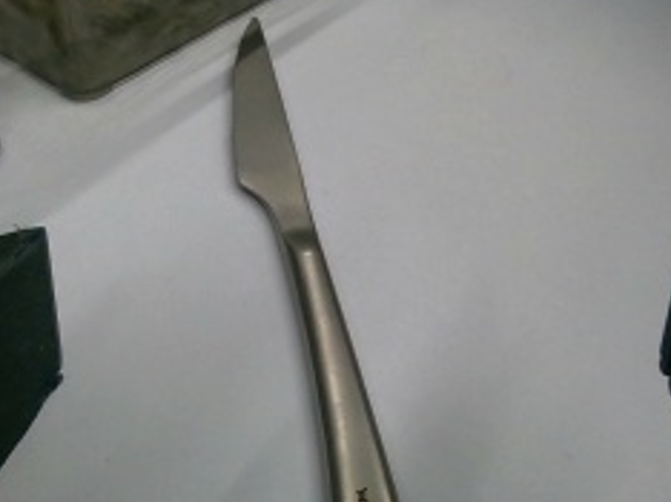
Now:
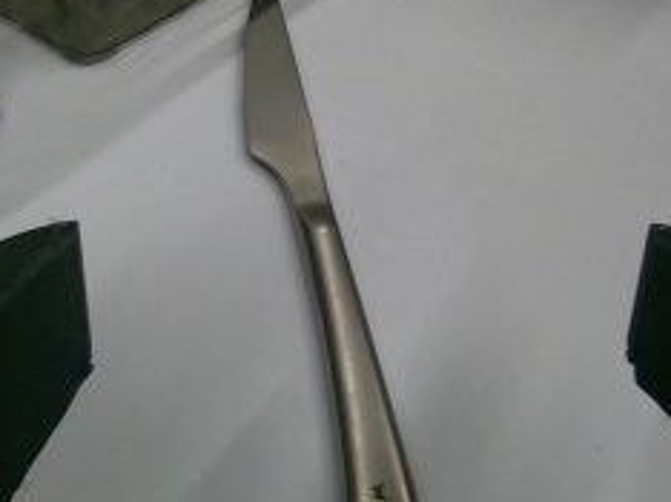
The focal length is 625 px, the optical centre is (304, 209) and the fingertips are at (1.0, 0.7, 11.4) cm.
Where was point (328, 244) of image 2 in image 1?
[313, 266]
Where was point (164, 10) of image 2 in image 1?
[157, 50]
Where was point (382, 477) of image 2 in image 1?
[365, 482]
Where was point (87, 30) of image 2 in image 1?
[84, 69]
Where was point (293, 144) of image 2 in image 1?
[280, 175]
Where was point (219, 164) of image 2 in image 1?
[209, 194]
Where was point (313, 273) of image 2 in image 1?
[300, 295]
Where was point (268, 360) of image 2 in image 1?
[255, 375]
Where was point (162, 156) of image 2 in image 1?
[154, 186]
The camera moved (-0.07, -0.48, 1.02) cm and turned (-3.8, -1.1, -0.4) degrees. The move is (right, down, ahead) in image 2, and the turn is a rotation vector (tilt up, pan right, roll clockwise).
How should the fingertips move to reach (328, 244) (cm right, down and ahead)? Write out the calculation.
In image 1: (313, 266)
Lens distortion: small
With the camera's turn undone = (313, 266) rotated by (3.8, 1.1, 0.4) degrees = (325, 225)
Shift in y = 225 - 244 = -19 px
Pixels from centre = 225 - 209 = 16 px
Depth = (focal length * move down - pixels from centre * move ahead) / shift = (625 * (-0.48) - 16 * 1.02) / (-19) = (-300 - 16.32) / (-19) = -316.32 / (-19) = 16.6 cm
Right of the camera = (x - centre x) * depth / focal length = (328 - 304) * 16.6 / 625 = 0.6 cm
Down from the camera = (y - centre y) * depth / focal length = (244 - 209) * 16.6 / 625 = 0.9 cm
From the fingertips = (right, down, depth) - fingertips = (0.6, 0.9, 16.6) - (1.0, 0.7, 11.4) = (-0.4, 0.2, 5.2) cm
If I closed now, would that point be between the fingertips? no
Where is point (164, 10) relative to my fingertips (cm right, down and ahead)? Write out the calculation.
In image 1: (157, 50)
Lens distortion: small
With the camera's turn undone = (157, 50) rotated by (3.8, 1.1, 0.4) degrees = (168, 5)
Shift in y = 5 - 10 = -5 px, too small to triangulate
Estimated depth: about 22.6 cm
Right of the camera = (x - centre x) * depth / focal length = (164 - 304) * 22.6 / 625 = -5.1 cm
Down from the camera = (y - centre y) * depth / focal length = (10 - 209) * 22.6 / 625 = -7.2 cm
From the fingertips = (right, down, depth) - fingertips = (-5.1, -7.2, 22.6) - (1.0, 0.7, 11.4) = (-6.1, -7.9, 11.2) cm
If I closed now, would that point be between the fingertips? no
